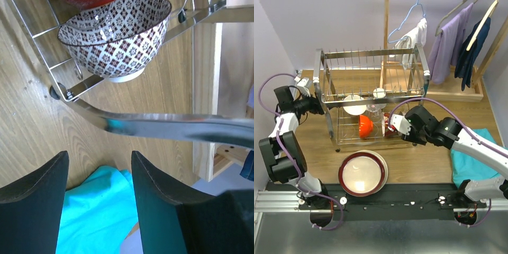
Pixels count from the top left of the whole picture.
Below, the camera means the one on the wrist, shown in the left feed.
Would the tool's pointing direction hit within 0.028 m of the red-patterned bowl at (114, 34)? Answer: yes
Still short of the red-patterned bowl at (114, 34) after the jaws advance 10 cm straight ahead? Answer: yes
